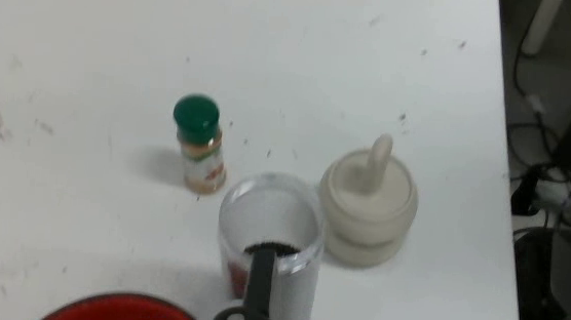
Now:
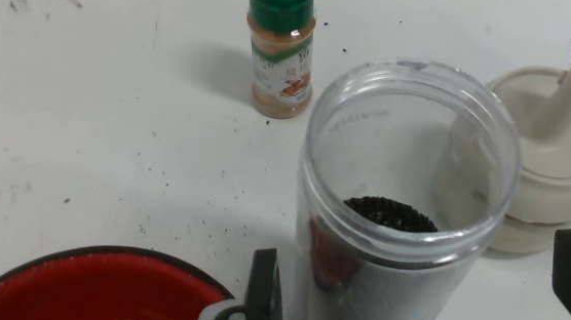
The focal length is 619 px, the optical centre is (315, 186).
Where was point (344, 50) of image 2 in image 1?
[246, 141]
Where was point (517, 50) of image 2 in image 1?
[362, 128]
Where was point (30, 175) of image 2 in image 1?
[35, 257]
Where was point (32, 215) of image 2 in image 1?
[42, 284]
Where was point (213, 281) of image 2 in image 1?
[178, 308]
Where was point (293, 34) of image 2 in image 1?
[208, 143]
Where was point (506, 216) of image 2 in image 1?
[354, 242]
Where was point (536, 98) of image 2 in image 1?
[361, 169]
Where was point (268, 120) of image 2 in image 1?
[198, 196]
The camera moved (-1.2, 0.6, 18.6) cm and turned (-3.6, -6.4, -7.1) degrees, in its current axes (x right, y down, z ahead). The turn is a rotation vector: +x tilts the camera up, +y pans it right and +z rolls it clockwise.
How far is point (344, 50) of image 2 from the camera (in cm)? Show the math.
Same point in image 1: (246, 141)
Lens distortion: small
With the camera's turn undone = (246, 141) rotated by (3.6, 6.4, 7.1) degrees = (324, 98)
Disparity in y = 98 − 50 = 48 px
Pixels from centre = 98 − 186 = -88 px
Depth = (focal length × move down − pixels from centre × move ahead) ÷ disparity = (619 × 0.6 − (-88) × 18.6) ÷ 48 = (371.4 − (-1636.8)) ÷ 48 = 2008.2 ÷ 48 = 41.8 cm
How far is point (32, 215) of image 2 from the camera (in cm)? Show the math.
Same point in image 1: (42, 284)
Lens distortion: small
With the camera's turn undone = (42, 284) rotated by (3.6, 6.4, 7.1) degrees = (115, 213)
Disparity in x = 115 − 32 = 83 px
Pixels from centre = 115 − 315 = -200 px
Depth = (focal length × move right − pixels from centre × move ahead) ÷ disparity = (619 × (-1.2) − (-200) × 18.6) ÷ 83 = (-742.8 − (-3720)) ÷ 83 = 2977.2 ÷ 83 = 35.9 cm
